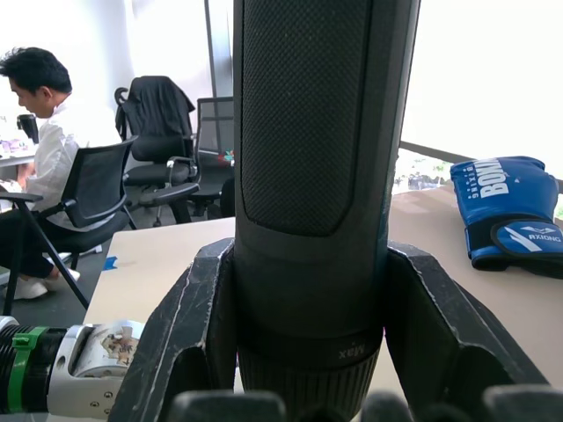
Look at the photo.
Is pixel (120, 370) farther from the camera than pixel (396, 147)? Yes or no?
Yes
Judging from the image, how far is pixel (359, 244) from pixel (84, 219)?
166.4 cm
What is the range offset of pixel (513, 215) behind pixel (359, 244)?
44.4 cm
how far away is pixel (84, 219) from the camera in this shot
148.1 cm
